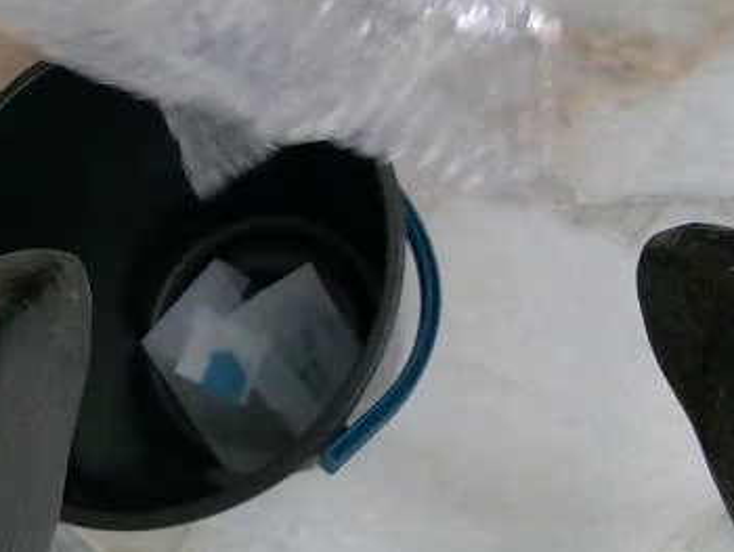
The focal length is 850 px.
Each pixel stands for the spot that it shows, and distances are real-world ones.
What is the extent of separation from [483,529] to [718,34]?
1.443ft

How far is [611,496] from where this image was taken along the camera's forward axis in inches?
25.79

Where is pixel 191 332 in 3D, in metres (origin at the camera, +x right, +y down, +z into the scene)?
(-0.145, 0.046, 0.694)

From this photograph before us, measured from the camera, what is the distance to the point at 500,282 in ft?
2.286

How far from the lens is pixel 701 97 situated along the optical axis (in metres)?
0.707

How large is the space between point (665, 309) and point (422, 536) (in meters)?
0.601

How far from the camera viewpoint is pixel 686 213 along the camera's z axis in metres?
0.690

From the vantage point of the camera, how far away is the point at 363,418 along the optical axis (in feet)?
1.481

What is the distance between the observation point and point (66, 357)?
0.091m

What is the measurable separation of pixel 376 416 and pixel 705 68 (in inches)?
17.47

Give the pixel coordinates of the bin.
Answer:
(34,219)

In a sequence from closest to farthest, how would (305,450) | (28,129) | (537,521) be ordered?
(305,450) < (28,129) < (537,521)

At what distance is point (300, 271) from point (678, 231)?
24.10 inches

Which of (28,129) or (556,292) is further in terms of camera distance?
(556,292)

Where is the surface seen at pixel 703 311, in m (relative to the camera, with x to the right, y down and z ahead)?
(0.034, 0.004, 0.092)

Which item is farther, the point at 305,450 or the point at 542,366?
the point at 542,366

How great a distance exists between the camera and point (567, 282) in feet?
2.268

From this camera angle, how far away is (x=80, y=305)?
0.098m
